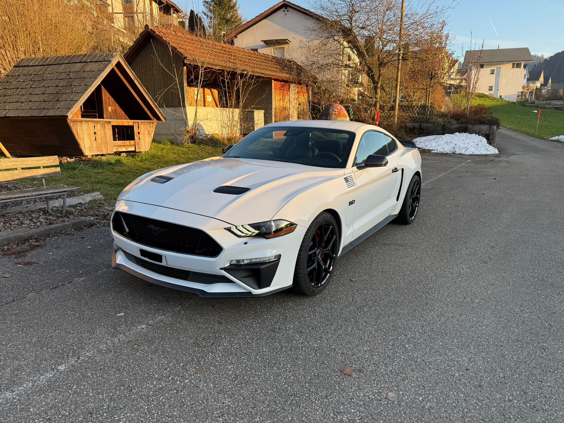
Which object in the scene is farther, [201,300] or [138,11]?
[138,11]

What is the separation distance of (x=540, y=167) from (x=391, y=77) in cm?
2004

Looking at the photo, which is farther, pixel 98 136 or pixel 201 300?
pixel 98 136

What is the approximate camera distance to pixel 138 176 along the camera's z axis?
928cm

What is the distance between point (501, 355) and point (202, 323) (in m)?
2.22

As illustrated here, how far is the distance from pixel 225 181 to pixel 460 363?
234cm

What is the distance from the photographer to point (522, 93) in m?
72.2

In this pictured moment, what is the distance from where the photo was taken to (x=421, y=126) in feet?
70.5

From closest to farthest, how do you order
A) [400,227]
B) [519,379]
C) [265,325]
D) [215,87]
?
[519,379], [265,325], [400,227], [215,87]

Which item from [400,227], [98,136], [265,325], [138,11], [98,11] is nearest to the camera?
[265,325]

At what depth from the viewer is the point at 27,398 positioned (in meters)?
2.28

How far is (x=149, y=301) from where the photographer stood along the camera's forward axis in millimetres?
3445

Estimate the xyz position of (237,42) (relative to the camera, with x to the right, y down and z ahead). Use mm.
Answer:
(-3653, -13811, 32125)

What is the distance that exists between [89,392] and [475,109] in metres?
24.6

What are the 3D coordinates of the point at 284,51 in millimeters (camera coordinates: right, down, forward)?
(215, -12469, 30594)

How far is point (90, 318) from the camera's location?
3.16m

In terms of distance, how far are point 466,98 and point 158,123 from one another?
20051mm

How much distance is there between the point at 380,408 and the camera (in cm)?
226

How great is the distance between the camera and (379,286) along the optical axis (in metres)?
3.89

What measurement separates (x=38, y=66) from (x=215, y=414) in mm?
13017

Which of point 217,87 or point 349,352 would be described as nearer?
point 349,352

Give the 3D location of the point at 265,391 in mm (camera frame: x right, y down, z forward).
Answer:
(-101, 1093, 2389)

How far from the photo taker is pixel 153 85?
17.1 metres
